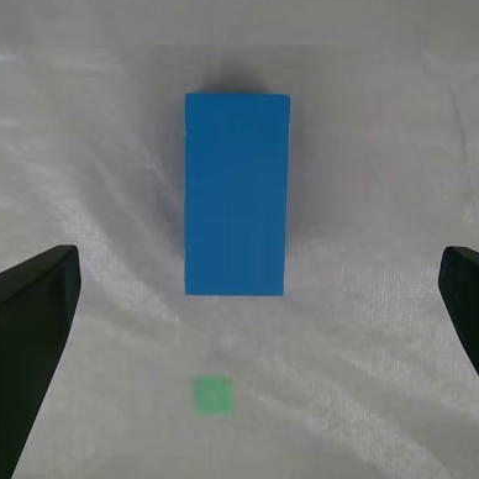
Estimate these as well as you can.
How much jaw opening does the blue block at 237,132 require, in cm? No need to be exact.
~4 centimeters.
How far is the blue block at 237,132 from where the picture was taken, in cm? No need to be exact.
~18 centimeters.
